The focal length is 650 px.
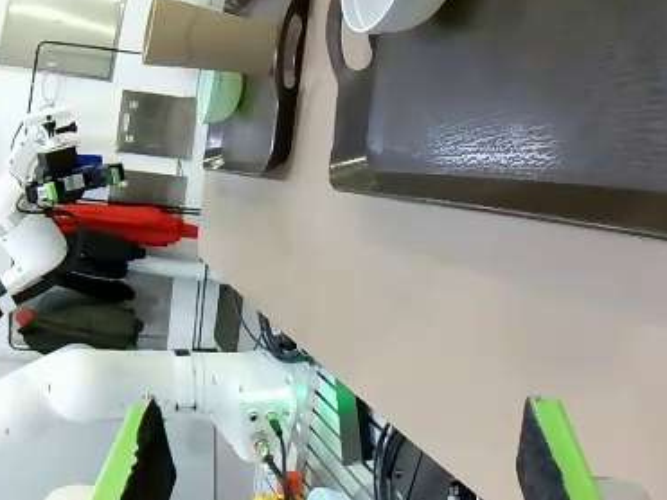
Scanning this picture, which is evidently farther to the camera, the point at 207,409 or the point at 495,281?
the point at 207,409

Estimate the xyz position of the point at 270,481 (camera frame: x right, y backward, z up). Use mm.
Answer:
(-102, -1019, -377)

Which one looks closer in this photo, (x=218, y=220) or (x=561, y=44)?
(x=561, y=44)

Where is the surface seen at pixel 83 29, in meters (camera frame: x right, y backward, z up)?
(-1.665, -3.961, 1.455)

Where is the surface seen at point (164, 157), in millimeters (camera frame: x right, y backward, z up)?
(-1143, -4290, 622)

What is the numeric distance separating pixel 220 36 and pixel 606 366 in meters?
0.607

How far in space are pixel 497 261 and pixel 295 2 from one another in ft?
1.464

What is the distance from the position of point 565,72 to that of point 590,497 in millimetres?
251

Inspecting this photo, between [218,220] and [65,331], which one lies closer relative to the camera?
[218,220]

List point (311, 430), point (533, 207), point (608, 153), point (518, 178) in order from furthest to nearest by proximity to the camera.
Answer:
point (311, 430) → point (518, 178) → point (533, 207) → point (608, 153)

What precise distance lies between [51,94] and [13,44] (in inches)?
17.11

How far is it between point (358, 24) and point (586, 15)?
0.170 meters

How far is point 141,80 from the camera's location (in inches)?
163.57

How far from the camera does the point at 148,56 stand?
2.295 ft

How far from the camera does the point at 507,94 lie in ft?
1.136

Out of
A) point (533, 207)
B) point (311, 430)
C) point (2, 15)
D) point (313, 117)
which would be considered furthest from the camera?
point (2, 15)

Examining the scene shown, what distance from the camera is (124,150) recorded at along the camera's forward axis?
164.61 inches

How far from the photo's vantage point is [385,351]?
1.550 feet

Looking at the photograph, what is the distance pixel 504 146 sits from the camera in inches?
13.72

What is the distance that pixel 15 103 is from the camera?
3.843 metres

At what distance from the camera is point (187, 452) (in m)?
4.343

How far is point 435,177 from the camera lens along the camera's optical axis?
40.9cm

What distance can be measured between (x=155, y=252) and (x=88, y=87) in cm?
120.3
